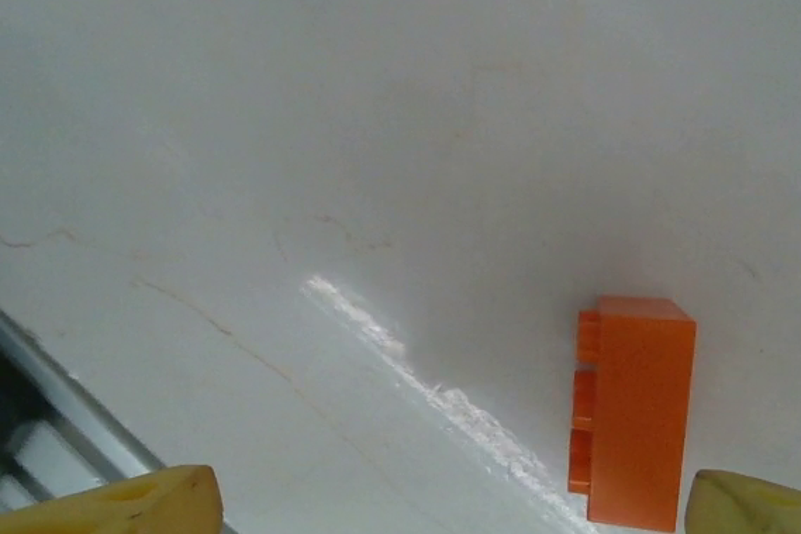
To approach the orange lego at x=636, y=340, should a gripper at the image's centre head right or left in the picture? right
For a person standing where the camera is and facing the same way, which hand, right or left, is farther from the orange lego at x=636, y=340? left
